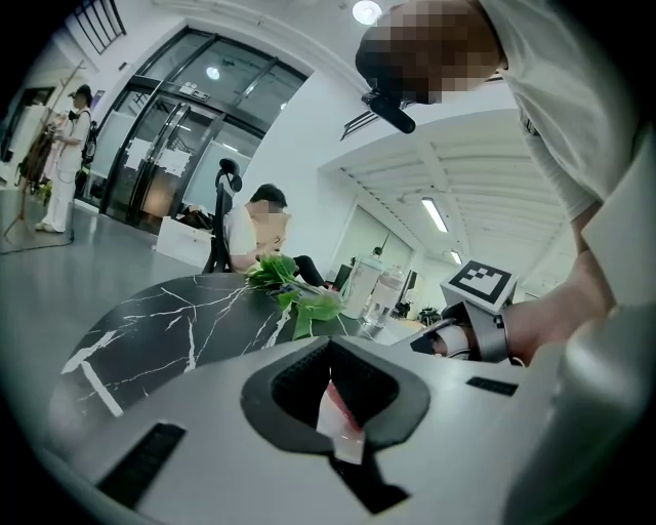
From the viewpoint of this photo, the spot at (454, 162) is 1.5m away.
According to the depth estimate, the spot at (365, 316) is 0.5m from the camera.
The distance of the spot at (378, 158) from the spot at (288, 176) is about 1.6m.
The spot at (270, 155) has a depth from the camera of 2.4m.
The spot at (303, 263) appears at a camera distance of 1.4m.
